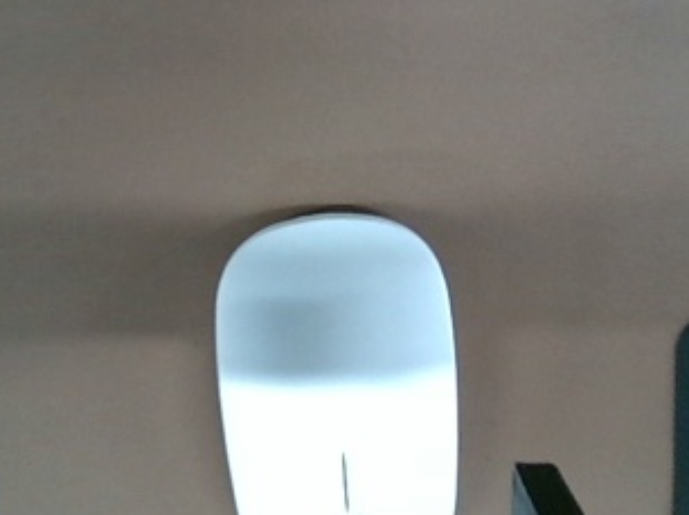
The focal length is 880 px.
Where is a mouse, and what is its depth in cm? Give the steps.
Pixel: (334, 300)
Opposite edges: (219, 393), (455, 393)
Size in the image = 455 − 219 = 236 px
Physical size ≈ 5.9 cm
Depth = focal length × physical size ÷ size in the image = 880 × 5.9 ÷ 236 = 22.0 cm
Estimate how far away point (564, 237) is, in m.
0.220
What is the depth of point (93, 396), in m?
0.233
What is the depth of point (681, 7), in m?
0.198
